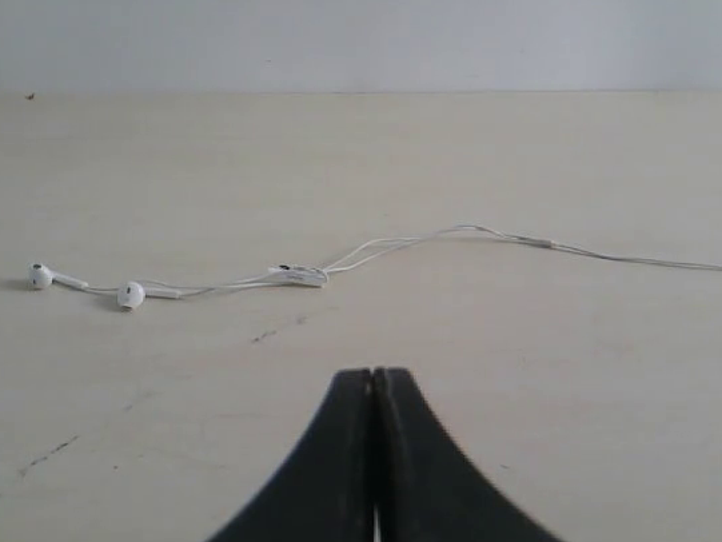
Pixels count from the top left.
Input: Which has the larger depth value, the spot at pixel column 429, row 282 or the spot at pixel column 533, row 147? Answer in a sentence.
Output: The spot at pixel column 533, row 147 is the more distant one.
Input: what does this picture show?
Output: it shows white wired earbuds lying on a light, marked-up surface with a dark gripper in the foreground.
Input: Is the spot at pixel column 316, row 390 set back farther from the camera than the spot at pixel column 307, row 20?
Output: No.
Input: How far does the camera sit from the tabletop at column 260, row 338? (Unit: centimeters) Answer in a sentence.
Output: The camera is 37.8cm from the tabletop at column 260, row 338.
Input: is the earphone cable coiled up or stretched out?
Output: it's stretched out loosely across the surface.
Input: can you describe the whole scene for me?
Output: a pair of white wired earphones lies stretched out across a pale, scuffed surface, with the cable running off to the right. the dark gripper fingers poke in from the bottom of the view, and there's a plain light background behind the surface.
Input: Are the camera and the spot at pixel column 362, row 156 separated by more than 39cm?
Output: Yes.
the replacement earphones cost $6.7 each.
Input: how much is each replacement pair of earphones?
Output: $6.7 each
